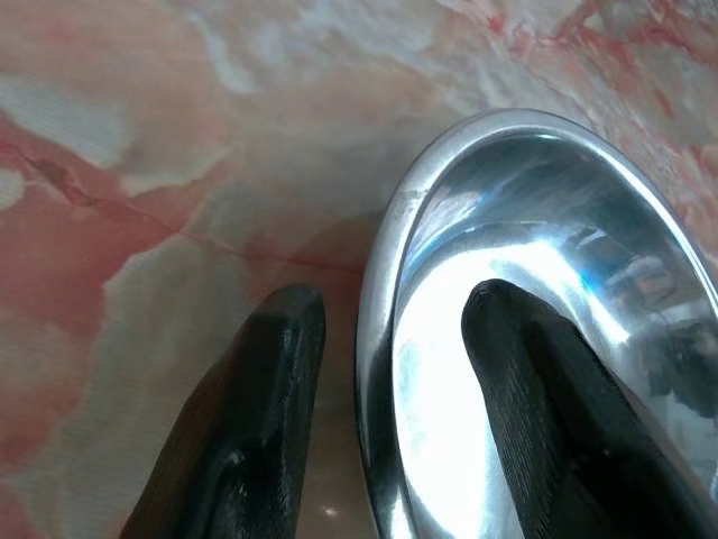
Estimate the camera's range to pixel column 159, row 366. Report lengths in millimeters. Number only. 114
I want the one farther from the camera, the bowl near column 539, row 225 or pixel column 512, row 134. bowl near column 539, row 225
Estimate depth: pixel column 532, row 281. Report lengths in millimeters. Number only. 182
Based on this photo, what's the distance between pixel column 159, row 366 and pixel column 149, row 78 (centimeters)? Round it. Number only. 9
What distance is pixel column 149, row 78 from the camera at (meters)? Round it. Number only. 0.14
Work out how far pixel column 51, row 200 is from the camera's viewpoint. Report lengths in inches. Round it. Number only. 5
